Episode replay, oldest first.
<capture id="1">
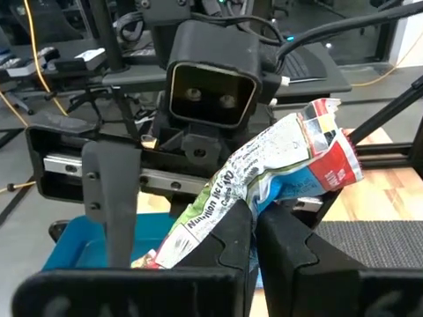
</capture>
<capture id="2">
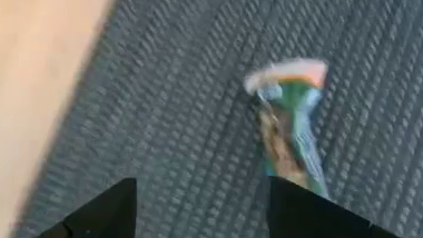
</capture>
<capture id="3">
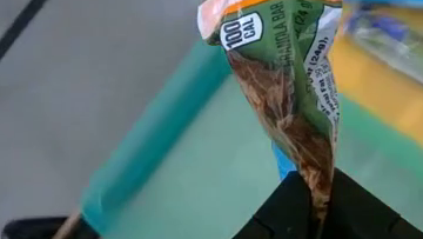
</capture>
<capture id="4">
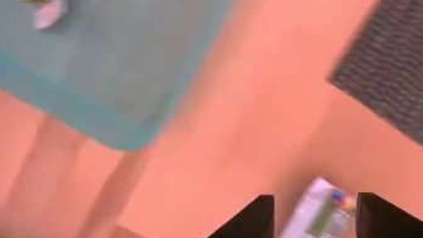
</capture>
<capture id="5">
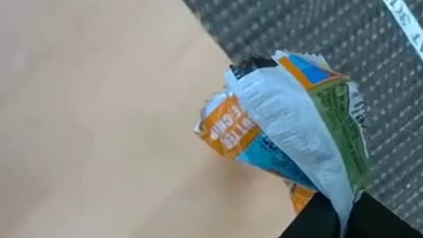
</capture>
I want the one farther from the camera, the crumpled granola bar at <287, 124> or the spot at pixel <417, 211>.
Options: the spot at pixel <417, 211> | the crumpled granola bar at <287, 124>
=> the spot at pixel <417, 211>
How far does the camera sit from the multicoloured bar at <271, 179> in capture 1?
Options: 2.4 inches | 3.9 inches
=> 3.9 inches
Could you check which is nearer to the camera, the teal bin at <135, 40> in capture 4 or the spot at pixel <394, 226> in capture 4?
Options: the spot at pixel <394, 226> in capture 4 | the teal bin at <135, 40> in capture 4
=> the spot at pixel <394, 226> in capture 4
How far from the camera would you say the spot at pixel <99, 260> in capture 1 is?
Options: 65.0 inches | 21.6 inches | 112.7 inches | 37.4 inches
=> 21.6 inches
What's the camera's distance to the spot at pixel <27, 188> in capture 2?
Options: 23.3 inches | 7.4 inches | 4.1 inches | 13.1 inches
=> 7.4 inches
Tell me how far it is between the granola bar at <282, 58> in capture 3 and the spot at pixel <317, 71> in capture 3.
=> 0.3 inches.
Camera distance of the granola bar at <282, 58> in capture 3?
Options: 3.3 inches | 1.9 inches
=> 3.3 inches
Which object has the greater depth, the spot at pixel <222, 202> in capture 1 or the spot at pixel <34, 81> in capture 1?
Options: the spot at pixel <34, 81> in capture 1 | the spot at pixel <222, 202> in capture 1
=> the spot at pixel <34, 81> in capture 1
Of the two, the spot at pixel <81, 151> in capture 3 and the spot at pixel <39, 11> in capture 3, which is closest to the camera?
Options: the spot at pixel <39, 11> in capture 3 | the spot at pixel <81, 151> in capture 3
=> the spot at pixel <81, 151> in capture 3
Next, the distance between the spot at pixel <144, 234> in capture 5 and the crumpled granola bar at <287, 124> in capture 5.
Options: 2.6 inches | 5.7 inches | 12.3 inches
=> 5.7 inches
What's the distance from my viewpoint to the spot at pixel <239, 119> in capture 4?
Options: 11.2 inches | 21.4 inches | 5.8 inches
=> 11.2 inches
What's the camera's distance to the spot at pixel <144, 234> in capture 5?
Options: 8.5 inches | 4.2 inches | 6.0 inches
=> 8.5 inches
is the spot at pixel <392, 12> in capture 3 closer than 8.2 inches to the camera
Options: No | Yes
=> No
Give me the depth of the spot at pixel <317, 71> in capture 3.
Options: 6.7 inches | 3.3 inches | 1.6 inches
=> 3.3 inches
